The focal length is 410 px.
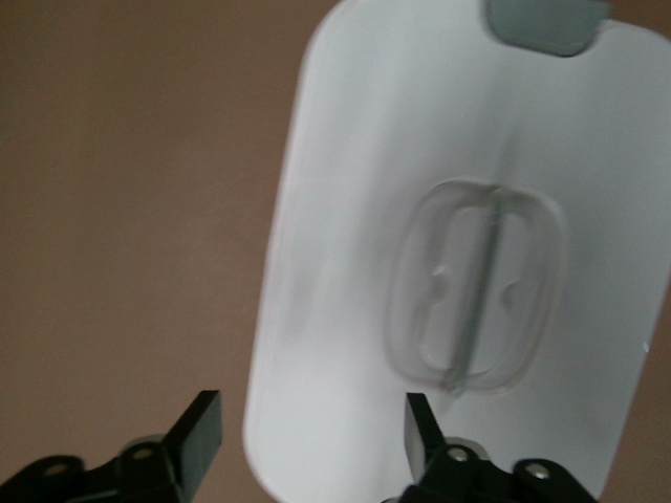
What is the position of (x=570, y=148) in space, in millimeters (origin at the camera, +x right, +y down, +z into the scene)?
(126, -59, 219)

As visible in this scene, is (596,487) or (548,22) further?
(596,487)

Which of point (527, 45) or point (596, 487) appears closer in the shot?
point (527, 45)

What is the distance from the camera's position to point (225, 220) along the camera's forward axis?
0.220 metres

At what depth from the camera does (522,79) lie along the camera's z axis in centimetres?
21.1

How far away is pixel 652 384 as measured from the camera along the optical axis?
0.249 metres

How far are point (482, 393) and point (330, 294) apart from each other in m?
0.110

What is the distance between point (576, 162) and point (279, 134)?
0.162m

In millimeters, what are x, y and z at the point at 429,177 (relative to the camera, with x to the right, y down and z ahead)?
(49, -42, 218)

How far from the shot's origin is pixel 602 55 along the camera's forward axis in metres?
0.211

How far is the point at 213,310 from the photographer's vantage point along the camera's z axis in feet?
0.750

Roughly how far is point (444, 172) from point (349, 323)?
0.322 feet

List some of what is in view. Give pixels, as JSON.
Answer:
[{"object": "clear recessed handle", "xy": [477, 300]}]

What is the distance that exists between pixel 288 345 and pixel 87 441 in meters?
0.137

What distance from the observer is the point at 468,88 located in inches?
8.31

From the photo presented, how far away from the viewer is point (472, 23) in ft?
0.674

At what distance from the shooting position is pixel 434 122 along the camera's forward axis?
0.700 feet
